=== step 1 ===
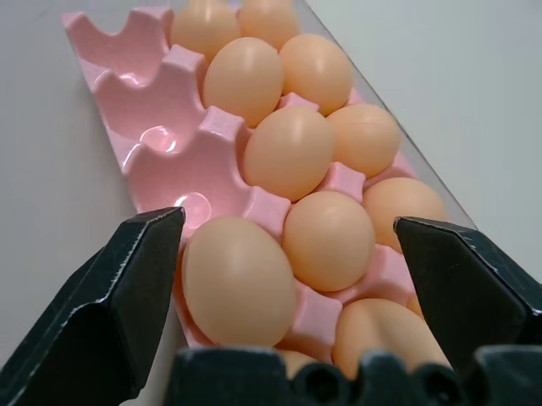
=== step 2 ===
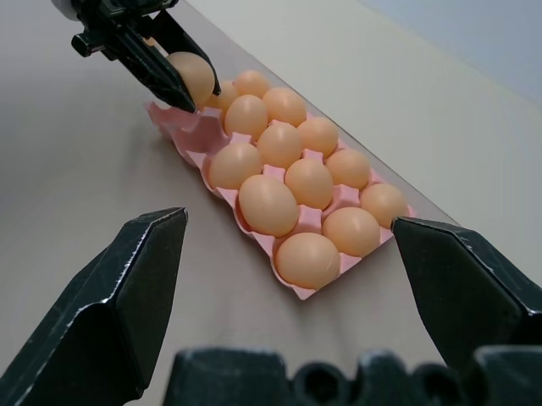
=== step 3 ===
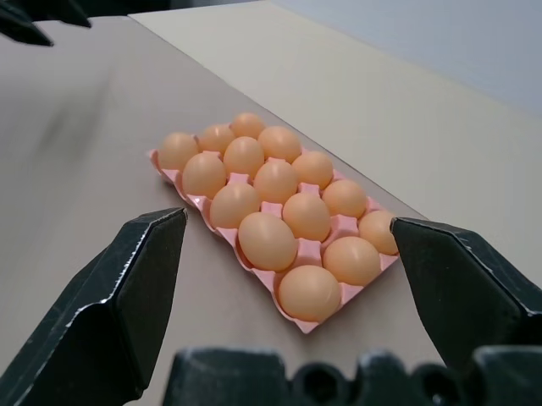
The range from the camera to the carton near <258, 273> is 235 mm.
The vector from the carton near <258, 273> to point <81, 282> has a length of 181 mm.
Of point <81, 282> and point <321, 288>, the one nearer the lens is point <81, 282>.
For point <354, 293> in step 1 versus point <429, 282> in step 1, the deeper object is point <354, 293> in step 1.
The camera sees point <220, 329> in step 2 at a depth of 211 mm.
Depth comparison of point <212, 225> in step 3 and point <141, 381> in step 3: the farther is point <212, 225> in step 3.
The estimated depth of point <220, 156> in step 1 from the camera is 147 mm.
